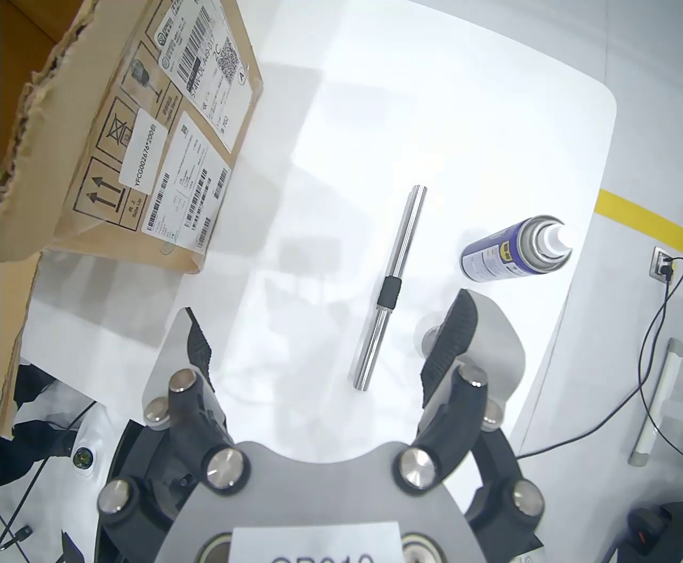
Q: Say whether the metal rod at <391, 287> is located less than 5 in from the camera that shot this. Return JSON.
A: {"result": false}
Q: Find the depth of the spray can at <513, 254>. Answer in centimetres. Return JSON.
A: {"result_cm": 19.2}
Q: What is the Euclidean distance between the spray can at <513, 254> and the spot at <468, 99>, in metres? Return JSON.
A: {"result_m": 0.209}
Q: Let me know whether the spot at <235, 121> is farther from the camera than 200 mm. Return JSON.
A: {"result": true}
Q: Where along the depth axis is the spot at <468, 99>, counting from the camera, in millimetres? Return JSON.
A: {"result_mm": 281}
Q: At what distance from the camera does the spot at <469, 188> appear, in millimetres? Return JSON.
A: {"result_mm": 279}
